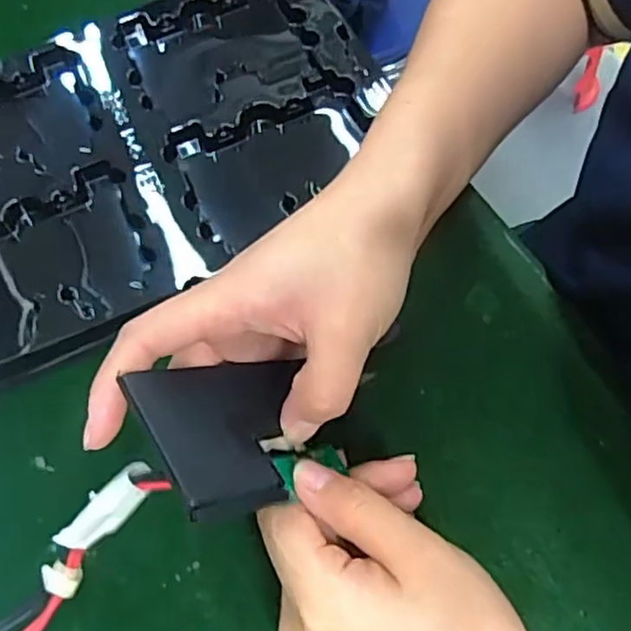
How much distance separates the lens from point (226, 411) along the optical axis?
0.229 metres

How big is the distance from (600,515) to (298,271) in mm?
164

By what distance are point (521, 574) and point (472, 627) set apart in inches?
3.06

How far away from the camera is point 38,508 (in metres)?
0.288

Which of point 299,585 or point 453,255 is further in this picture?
point 453,255

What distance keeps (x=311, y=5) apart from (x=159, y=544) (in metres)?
0.323

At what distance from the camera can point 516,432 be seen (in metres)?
0.296

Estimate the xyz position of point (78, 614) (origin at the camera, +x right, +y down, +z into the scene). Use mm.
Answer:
(-98, 122, 266)

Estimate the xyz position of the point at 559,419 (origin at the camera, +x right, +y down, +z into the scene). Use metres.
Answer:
(0.104, 0.045, 0.295)

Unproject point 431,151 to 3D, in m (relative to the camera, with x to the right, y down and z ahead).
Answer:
(0.042, -0.061, 0.247)

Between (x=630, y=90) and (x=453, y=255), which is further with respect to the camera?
(x=453, y=255)

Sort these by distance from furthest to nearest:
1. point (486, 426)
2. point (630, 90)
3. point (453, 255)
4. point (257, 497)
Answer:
point (453, 255)
point (486, 426)
point (630, 90)
point (257, 497)

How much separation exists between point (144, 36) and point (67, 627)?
33.9 centimetres

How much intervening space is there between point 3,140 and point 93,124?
0.175 ft

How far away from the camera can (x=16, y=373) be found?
311 mm

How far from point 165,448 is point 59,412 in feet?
0.412

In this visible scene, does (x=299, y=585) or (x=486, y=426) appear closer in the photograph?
(x=299, y=585)

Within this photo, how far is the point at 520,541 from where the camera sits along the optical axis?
0.905 feet

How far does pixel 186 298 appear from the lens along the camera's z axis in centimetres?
22.6

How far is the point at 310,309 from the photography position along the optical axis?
22.4 cm

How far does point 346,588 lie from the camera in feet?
0.677

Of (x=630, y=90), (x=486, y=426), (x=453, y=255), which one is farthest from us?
(x=453, y=255)

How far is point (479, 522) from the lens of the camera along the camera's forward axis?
28.0 centimetres
